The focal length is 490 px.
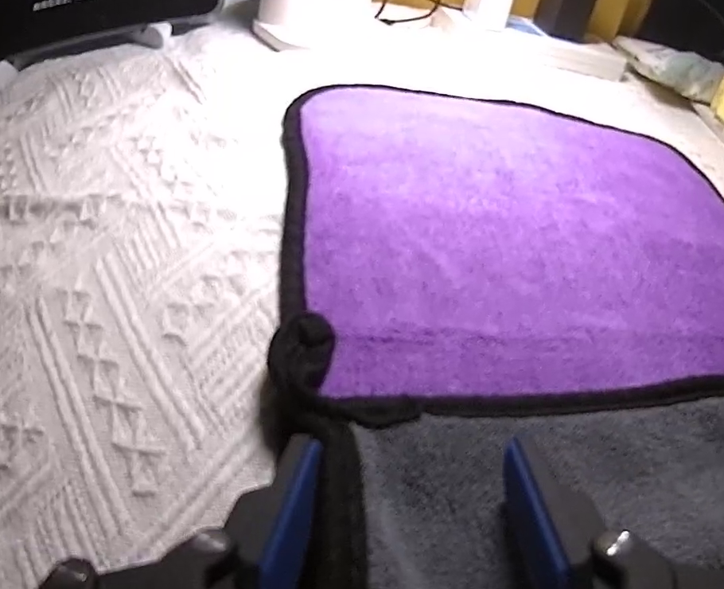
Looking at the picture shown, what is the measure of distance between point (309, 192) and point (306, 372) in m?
0.096

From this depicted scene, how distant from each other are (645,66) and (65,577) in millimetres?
539

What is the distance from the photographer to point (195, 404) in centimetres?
14.2

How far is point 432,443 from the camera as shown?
130mm

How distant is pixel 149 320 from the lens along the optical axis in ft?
0.525

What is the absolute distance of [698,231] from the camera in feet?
0.795

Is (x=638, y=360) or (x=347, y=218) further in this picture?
(x=347, y=218)

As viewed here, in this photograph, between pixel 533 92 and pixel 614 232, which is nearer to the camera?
pixel 614 232

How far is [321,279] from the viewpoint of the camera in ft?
0.583

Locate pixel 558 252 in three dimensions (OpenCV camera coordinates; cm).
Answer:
(8.8, -2.0, 20.8)

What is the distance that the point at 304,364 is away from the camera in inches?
5.71

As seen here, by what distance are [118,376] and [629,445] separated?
0.556 feet

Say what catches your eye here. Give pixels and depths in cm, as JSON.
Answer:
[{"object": "white textured tablecloth", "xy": [16, 325], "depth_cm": 14.9}, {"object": "towel", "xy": [517, 261], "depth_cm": 19.9}]

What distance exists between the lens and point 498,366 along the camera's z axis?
0.529ft

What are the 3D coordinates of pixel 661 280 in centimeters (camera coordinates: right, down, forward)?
(14.5, -0.9, 20.6)

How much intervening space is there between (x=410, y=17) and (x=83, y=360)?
0.408 meters

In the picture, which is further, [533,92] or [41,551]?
[533,92]

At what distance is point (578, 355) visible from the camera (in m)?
0.169
